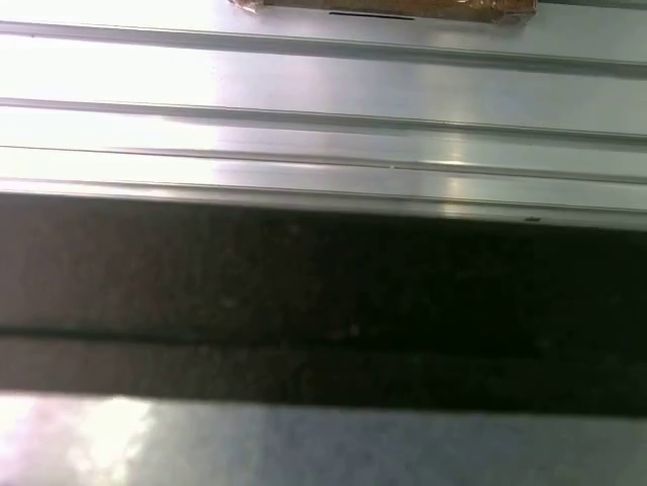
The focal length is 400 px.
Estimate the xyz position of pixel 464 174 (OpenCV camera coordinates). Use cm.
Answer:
(7.4, -3.8, 20.8)

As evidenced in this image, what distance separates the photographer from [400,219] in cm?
20.6

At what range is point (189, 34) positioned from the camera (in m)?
0.204

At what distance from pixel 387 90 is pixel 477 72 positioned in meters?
0.049

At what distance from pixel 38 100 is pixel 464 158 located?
220 millimetres

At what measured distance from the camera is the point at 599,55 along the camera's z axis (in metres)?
0.211

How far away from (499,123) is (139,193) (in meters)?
0.189

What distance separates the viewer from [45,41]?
0.202m

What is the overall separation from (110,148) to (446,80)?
6.93 inches

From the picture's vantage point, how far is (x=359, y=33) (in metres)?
0.207

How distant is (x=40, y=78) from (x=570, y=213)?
0.923 feet

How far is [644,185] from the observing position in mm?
211

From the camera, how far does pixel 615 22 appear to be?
21.2 cm

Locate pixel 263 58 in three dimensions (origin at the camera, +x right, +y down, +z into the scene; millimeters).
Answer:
(-30, -97, 205)

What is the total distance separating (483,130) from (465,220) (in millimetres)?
48

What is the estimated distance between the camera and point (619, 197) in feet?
0.691

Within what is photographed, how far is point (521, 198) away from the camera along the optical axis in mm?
208

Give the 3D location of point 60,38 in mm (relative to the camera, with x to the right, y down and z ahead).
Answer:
(-133, -106, 202)
